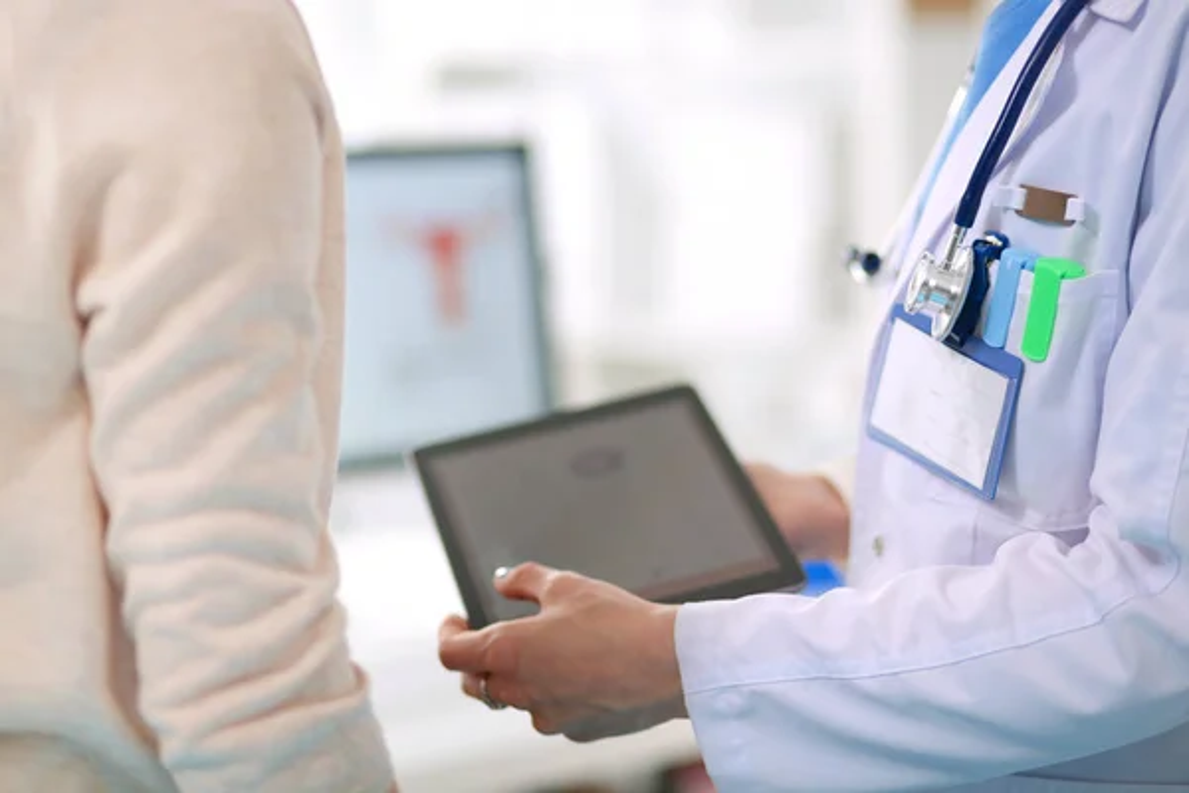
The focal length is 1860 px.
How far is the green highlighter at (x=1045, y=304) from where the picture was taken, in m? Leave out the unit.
0.994

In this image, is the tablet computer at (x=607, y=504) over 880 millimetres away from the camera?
yes

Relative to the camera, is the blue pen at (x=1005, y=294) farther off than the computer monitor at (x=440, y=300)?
no

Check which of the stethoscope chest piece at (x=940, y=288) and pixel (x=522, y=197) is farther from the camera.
pixel (x=522, y=197)

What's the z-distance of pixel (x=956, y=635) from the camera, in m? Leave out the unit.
1.004

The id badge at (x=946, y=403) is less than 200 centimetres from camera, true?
yes

